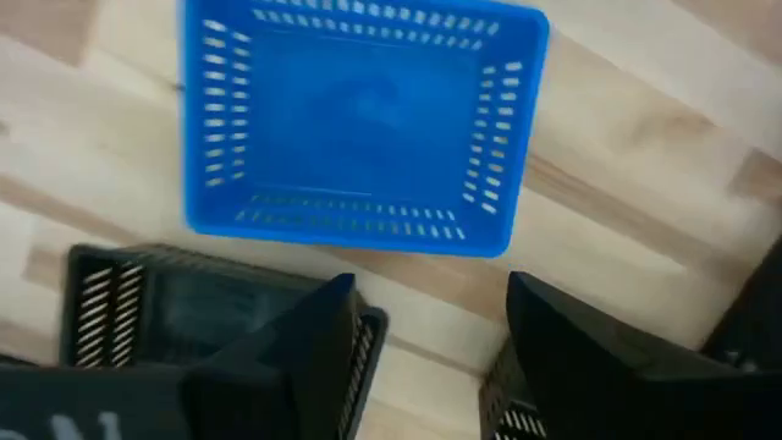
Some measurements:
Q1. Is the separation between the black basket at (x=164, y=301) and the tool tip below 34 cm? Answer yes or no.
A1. Yes

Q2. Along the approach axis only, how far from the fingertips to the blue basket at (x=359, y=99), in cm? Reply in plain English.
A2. Looking down the gripper's axis, the fingertips are behind the blue basket at (x=359, y=99) by 14.2 cm.

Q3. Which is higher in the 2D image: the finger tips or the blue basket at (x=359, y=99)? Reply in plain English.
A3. The blue basket at (x=359, y=99) is higher in the 2D image.

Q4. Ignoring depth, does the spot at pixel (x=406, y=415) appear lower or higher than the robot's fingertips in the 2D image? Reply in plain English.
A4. In the 2D image, the spot at pixel (x=406, y=415) appears lower than the robot's fingertips.

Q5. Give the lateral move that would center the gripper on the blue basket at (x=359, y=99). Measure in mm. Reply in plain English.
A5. The left/right displacement of the blue basket at (x=359, y=99) relative to the tool tip is 31 mm to the left.

